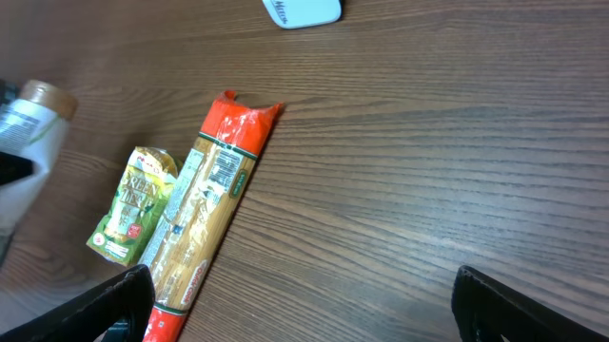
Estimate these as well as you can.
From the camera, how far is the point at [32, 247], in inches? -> roughly 19.4 in
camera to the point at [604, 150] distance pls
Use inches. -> roughly 8.8 in
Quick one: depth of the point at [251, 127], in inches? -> roughly 13.1 in
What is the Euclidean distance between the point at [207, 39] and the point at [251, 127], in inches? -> roughly 8.2 in
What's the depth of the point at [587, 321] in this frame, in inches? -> roughly 8.0 in
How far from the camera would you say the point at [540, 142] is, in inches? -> roughly 9.6 in
